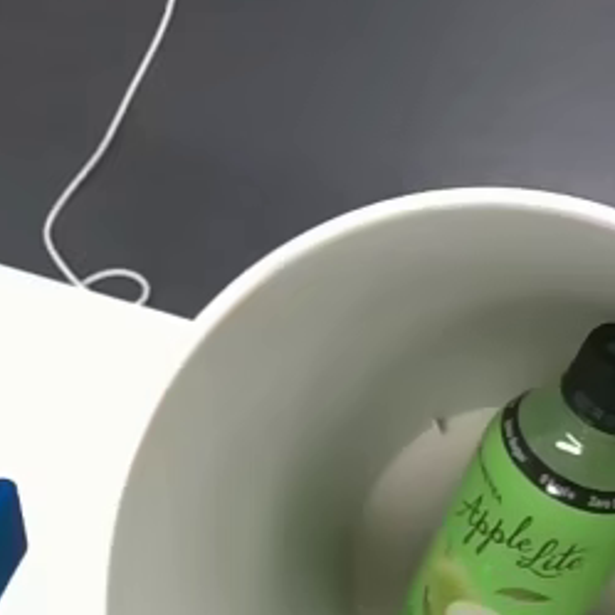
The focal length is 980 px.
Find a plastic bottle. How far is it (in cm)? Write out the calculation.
Pixel: (510, 552)
Endpoints: (450, 505), (608, 582)
Apparent size = √((608 − 450)² + (582 − 505)²) = 176 px
Actual size ≈ 6.0 cm
Depth = focal length × actual size / apparent size = 980 × 6.0 / 176 = 33.4 cm
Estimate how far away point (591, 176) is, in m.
1.254
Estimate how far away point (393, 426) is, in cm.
44.3
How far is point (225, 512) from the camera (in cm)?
32.3
